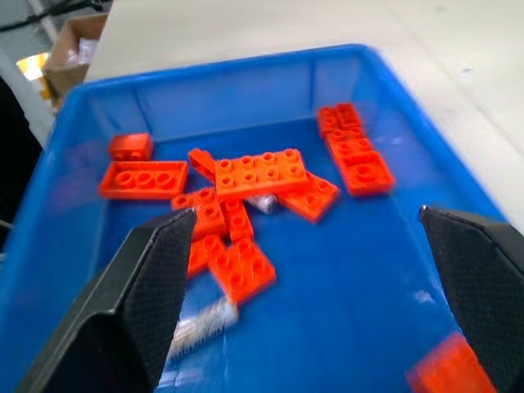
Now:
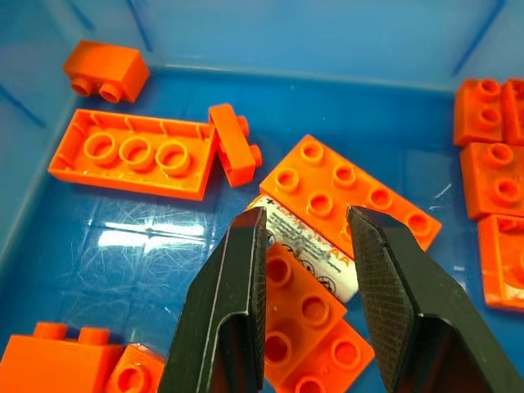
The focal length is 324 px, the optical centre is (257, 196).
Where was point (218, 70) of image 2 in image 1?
[180, 137]
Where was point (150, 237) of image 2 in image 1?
hidden
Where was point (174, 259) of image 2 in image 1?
hidden
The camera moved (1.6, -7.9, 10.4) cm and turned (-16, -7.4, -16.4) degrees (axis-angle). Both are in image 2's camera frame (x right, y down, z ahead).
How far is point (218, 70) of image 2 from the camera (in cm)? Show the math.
In image 1: (180, 137)
Lens distortion: small
With the camera's turn undone = (180, 137) rotated by (16, 7.4, 16.4) degrees = (252, 23)
Disparity in y = 23 − 70 = -47 px
Pixels from centre = 23 − 196 = -173 px
Depth = (focal length × move down − pixels from centre × move ahead) ÷ disparity = (324 × (-7.9) − (-173) × 10.4) ÷ (-47) = (-2559.6 − (-1799.2)) ÷ (-47) = -760.4 ÷ (-47) = 16.2 cm
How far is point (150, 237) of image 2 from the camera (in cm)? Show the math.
In image 1: hidden, so can't triangulate
Depth by eye ≈ 12.9 cm
